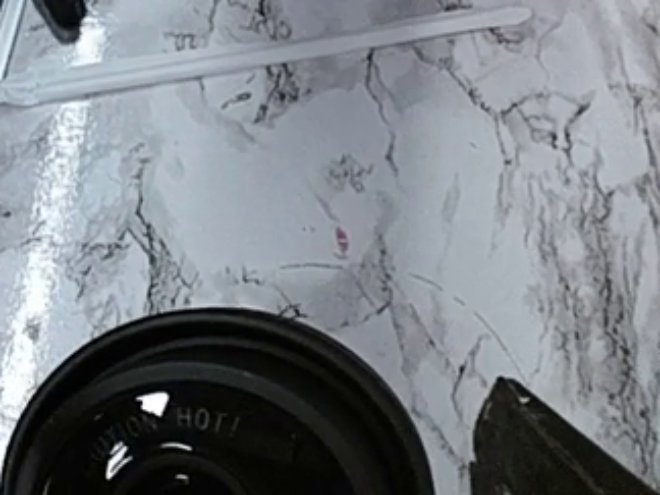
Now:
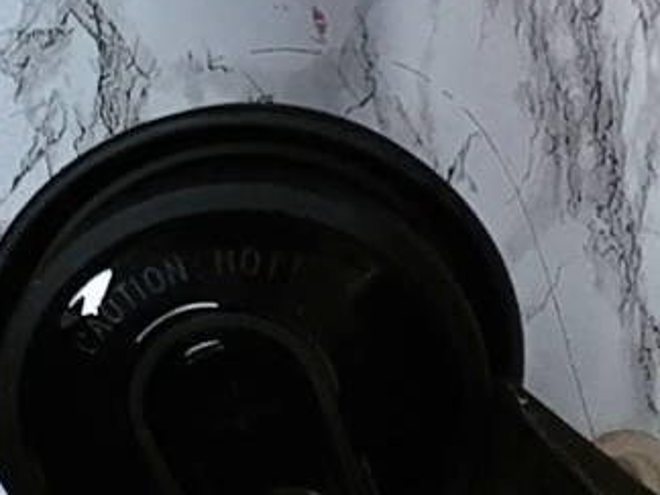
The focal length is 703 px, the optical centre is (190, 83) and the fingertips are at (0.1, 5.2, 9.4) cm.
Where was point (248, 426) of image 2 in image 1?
out of view
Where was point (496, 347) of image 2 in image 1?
out of view
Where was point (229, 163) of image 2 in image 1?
[205, 349]
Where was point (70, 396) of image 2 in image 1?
out of view
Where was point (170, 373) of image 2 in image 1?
[141, 494]
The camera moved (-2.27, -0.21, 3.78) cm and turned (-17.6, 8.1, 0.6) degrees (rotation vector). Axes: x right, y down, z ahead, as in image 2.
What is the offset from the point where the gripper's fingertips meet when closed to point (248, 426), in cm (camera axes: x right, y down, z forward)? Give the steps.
Same point in image 1: out of view, so can't triangulate
Estimated depth ≈ 8.8 cm
Right of the camera ≈ 0.8 cm
Down from the camera ≈ 4.7 cm
From the fingertips = (right, down, depth) − fingertips = (0.8, 4.7, 8.8) − (0.1, 5.2, 9.4) = (0.7, -0.5, -0.6) cm
Between the fingers? yes
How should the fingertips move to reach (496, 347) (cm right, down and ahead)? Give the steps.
Same point in image 1: out of view, so can't triangulate
Estimated depth ≈ 9.4 cm
Right of the camera ≈ 4.6 cm
Down from the camera ≈ 4.0 cm
From the fingertips = (right, down, depth) − fingertips = (4.6, 4.0, 9.4) − (0.1, 5.2, 9.4) = (4.5, -1.2, 0.0) cm
Between the fingers? maybe
